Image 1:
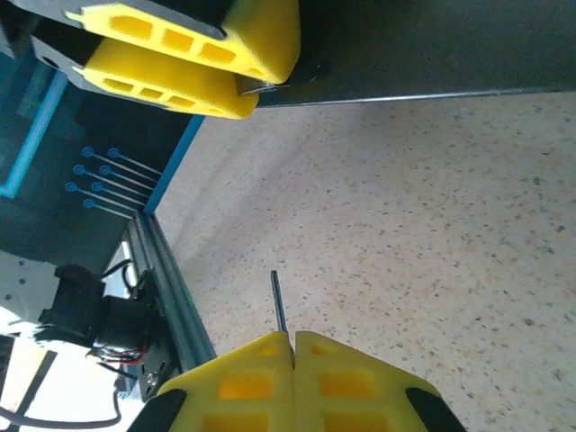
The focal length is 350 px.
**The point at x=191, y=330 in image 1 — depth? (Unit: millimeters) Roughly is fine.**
395 millimeters.

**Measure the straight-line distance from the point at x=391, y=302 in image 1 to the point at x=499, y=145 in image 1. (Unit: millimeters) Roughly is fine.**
116 millimeters.

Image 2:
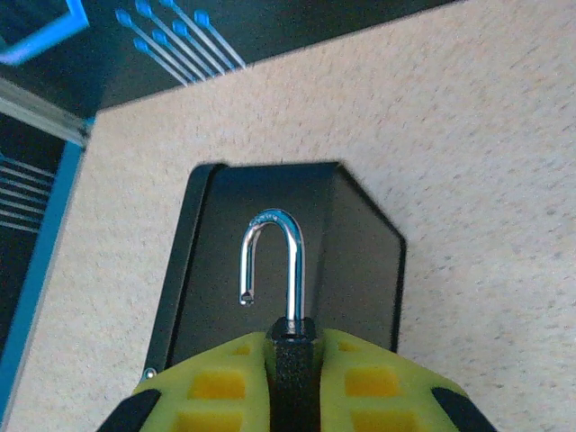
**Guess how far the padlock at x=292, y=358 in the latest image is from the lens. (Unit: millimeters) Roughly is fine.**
71 millimeters.

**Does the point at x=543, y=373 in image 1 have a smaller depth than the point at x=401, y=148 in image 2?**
Yes.

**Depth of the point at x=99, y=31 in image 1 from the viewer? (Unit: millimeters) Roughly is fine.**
92 millimeters.

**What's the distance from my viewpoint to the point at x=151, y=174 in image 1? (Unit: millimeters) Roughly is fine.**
706 millimeters.

